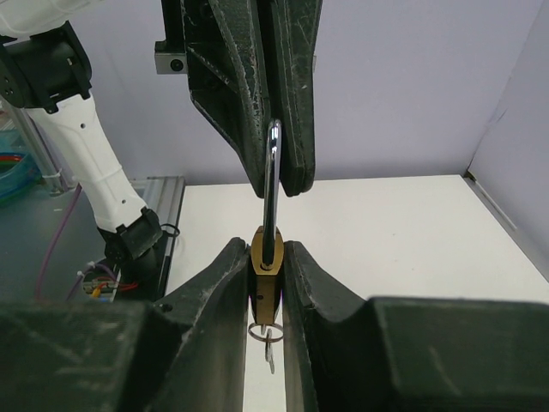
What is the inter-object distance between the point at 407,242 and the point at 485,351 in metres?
0.70

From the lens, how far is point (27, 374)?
1.15 inches

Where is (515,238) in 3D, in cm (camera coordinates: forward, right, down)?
(70.0, 51.2, 7.3)

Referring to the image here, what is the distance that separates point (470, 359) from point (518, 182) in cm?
86.2

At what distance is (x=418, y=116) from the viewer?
30.43 inches

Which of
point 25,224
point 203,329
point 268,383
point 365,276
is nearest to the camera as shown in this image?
point 203,329

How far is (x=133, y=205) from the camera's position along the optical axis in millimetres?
514

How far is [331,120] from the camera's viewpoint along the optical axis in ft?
2.52

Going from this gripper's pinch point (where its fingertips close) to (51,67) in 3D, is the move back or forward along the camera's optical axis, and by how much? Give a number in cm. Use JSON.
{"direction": "forward", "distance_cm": 23.5}

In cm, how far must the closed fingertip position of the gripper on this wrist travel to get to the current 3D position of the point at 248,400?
40.5

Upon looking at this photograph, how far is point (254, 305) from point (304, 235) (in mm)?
572

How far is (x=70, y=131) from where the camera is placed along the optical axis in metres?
0.42

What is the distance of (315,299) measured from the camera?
0.08m

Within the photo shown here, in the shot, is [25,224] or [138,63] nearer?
[138,63]

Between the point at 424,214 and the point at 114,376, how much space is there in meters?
0.80

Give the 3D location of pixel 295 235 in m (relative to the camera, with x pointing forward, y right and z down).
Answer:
(0.696, 0.048, 0.066)

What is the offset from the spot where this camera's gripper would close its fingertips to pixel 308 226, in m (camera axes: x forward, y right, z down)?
(0.568, 0.079, 0.030)

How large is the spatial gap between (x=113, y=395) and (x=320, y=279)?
7.1cm

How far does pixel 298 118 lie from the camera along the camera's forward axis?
0.356ft

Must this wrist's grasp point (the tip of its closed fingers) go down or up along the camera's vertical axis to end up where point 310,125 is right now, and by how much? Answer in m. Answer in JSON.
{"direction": "up", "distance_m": 0.044}

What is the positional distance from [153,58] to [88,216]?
36.4 centimetres

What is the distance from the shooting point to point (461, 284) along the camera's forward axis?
1.991ft

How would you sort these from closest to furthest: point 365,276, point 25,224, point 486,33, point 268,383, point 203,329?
point 203,329
point 268,383
point 365,276
point 486,33
point 25,224

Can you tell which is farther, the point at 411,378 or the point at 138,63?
the point at 138,63

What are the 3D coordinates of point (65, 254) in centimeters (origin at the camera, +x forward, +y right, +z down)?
(65.3, -40.5, 10.0)

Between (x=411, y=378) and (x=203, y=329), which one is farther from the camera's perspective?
(x=203, y=329)

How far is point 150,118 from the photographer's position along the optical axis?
735mm
